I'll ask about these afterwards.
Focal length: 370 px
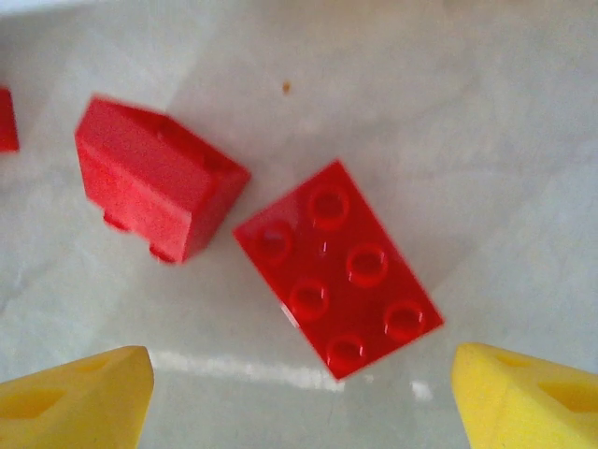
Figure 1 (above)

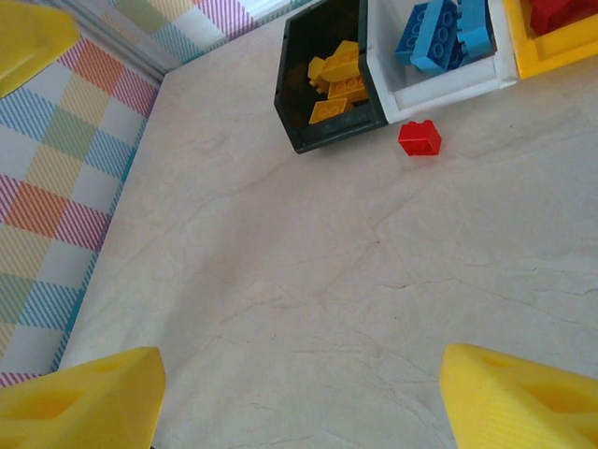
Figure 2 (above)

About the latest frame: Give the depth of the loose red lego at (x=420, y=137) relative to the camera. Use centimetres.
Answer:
35.1 centimetres from the camera.
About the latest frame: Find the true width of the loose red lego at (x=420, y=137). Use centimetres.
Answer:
Looks like 4.2 centimetres.
